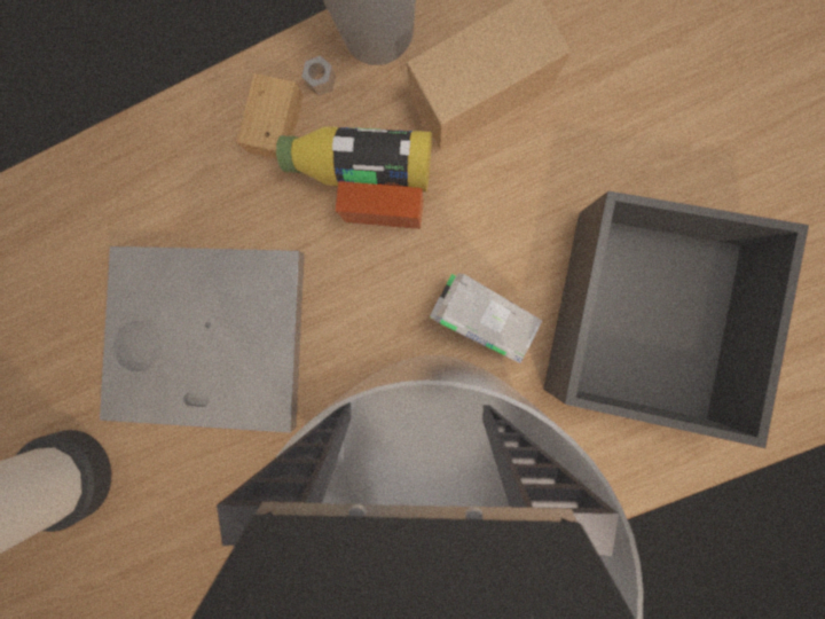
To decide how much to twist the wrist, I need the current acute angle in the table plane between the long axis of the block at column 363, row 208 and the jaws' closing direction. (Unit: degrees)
around 6°
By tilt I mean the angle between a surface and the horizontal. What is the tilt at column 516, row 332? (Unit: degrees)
around 28°
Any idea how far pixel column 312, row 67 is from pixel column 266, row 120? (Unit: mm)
around 68 millimeters
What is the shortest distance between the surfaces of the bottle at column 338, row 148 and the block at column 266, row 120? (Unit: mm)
around 7 millimeters
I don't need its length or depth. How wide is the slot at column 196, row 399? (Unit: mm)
around 13 millimeters
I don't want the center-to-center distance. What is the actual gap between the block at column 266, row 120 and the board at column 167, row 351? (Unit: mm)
around 89 millimeters
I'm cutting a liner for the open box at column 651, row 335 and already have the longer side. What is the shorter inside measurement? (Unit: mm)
around 128 millimeters
